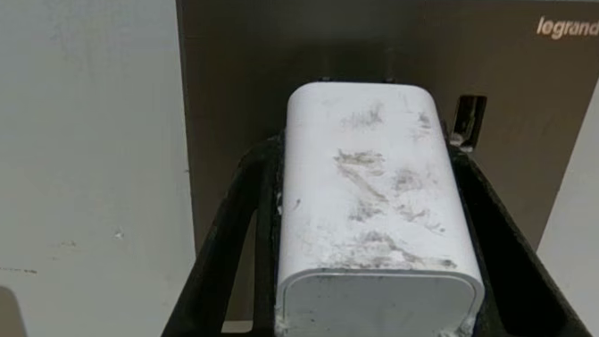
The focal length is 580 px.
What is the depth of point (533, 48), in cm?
12.1
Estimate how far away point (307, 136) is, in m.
0.102
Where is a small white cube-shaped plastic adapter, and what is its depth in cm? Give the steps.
Position in the image: (379, 273)
Edges: (279, 255), (477, 265)
Apparent size = sqrt((477 - 279)^2 + (265 - 255)^2) = 198 px
Actual size ≈ 2.9 cm
Distance = focal length * actual size / apparent size = 580 * 2.9 / 198 = 8.5 cm
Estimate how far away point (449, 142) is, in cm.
13.3
